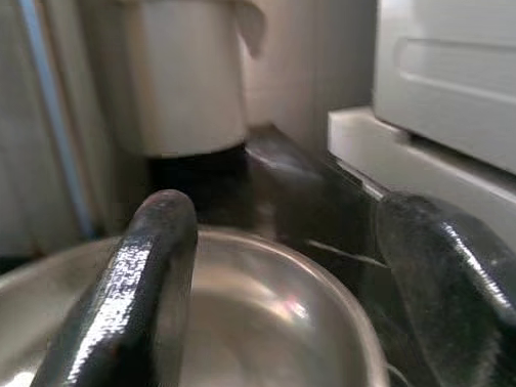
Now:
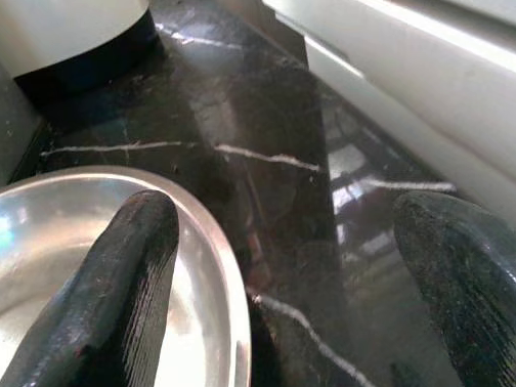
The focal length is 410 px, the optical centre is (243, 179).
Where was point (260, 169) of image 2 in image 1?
[344, 263]
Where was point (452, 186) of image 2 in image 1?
hidden
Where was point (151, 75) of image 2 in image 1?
[241, 182]
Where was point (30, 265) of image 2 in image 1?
hidden
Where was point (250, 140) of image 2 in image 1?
[333, 242]
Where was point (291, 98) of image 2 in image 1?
[365, 219]
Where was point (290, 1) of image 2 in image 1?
[356, 153]
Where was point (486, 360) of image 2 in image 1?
on the gripper
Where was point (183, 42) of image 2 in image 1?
[268, 164]
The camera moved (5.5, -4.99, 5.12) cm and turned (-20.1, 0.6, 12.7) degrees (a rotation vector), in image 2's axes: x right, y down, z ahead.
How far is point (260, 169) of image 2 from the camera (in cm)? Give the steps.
Same point in image 1: (344, 263)
Lens distortion: small
With the camera's turn undone = (344, 263) rotated by (20.1, -0.6, -12.7) degrees = (339, 95)
Shift in x = 339 - 260 = 79 px
Pixels from centre = 339 - 243 = 96 px
Depth = (focal length * move right - pixels from centre * move ahead) / shift = (410 * 5.5 - 96 * 5.12) / 79 = (2255 - 491.52) / 79 = 1763.48 / 79 = 22.3 cm
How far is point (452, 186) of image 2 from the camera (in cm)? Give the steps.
Same point in image 1: hidden, so can't triangulate
Estimated depth: about 18.0 cm
